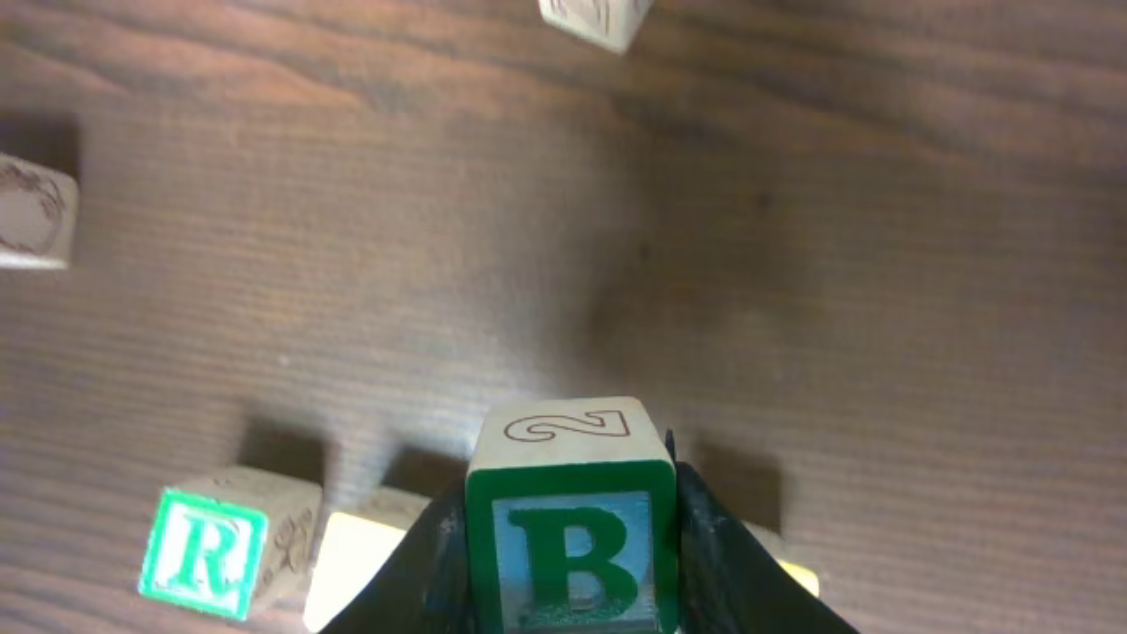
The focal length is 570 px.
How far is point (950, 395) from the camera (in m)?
0.163
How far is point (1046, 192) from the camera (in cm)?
16.5
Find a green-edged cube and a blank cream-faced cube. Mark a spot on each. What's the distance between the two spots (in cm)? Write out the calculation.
Green-edged cube: pixel (573, 476), depth ≈ 8.0 cm
Blank cream-faced cube: pixel (37, 187), depth ≈ 17.4 cm
Offset in the image plane ≈ 17.4 cm
Depth offset = 17.4 - 8.0 = 9.4 cm
Total distance = √(offset in the image plane² + depth offset²) = √(17.4² + 9.4²) = 19.8 cm
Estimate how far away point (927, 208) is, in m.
0.168
